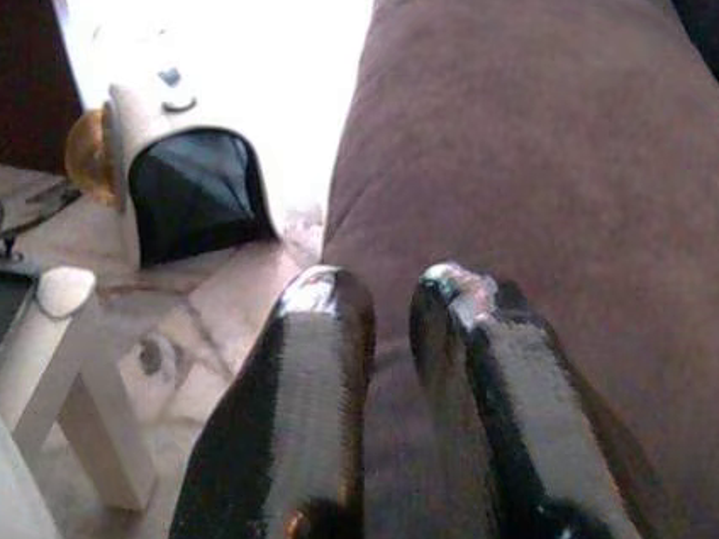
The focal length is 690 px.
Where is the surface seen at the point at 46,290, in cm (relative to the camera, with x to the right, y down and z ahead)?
(-24.2, 1.6, 52.0)

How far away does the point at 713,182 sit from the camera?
1.002 ft

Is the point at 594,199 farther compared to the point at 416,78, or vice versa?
the point at 416,78

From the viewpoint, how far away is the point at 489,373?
0.229 feet

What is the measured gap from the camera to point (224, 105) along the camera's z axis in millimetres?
885

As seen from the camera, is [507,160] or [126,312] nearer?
[507,160]

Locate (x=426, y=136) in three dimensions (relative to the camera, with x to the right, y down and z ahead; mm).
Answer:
(30, -60, 304)

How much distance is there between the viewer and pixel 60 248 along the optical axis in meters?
1.00

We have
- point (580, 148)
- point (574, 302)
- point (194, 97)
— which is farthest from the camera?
point (194, 97)

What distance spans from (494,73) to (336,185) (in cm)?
9.5

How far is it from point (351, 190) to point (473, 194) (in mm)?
62

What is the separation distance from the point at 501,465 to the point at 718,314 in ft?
0.71

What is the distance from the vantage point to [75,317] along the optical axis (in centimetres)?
51.9

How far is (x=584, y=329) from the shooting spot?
0.23 meters

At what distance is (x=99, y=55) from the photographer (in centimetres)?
100.0

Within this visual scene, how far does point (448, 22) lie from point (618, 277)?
20.5 cm

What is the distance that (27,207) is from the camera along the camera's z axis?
1.07 m

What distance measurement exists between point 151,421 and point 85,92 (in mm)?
504

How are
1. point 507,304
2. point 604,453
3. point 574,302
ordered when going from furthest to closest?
point 574,302 > point 507,304 > point 604,453

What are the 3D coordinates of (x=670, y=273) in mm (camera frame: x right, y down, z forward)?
(115, 1, 253)

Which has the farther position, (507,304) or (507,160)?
(507,160)

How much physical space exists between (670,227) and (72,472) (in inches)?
29.18

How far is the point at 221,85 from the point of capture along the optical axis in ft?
2.99
